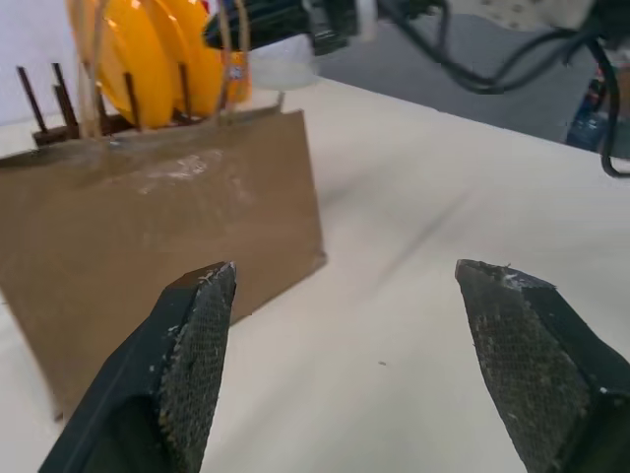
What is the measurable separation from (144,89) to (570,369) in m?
0.477

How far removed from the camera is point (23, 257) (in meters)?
0.175

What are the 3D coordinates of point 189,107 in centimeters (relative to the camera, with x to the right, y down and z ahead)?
(-15.5, -16.6, 48.9)

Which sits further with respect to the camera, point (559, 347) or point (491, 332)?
point (491, 332)

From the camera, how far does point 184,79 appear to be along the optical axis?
473 millimetres

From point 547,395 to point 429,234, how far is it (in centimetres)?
31.7

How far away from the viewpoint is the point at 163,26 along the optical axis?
17.61 inches

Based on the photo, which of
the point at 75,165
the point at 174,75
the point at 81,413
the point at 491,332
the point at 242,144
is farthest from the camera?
the point at 174,75

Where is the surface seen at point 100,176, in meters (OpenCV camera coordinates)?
(-0.105, -0.031, 0.192)

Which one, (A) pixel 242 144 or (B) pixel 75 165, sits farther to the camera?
(A) pixel 242 144

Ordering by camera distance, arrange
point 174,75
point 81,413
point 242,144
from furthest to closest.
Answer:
point 174,75
point 242,144
point 81,413

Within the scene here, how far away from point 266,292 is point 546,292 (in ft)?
0.747

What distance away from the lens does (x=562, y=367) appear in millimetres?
62

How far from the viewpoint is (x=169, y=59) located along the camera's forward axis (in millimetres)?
432

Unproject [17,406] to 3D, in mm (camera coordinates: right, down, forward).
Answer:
(-153, 86, 202)

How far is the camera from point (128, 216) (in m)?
0.206

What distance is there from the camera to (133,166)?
0.665 ft

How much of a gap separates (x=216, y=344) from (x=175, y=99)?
442 millimetres

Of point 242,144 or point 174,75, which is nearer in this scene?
point 242,144

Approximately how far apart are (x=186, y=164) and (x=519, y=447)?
0.671ft

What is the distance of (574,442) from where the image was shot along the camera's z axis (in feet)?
0.198

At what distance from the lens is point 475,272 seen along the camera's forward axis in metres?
0.092

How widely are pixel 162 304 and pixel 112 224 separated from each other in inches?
5.87
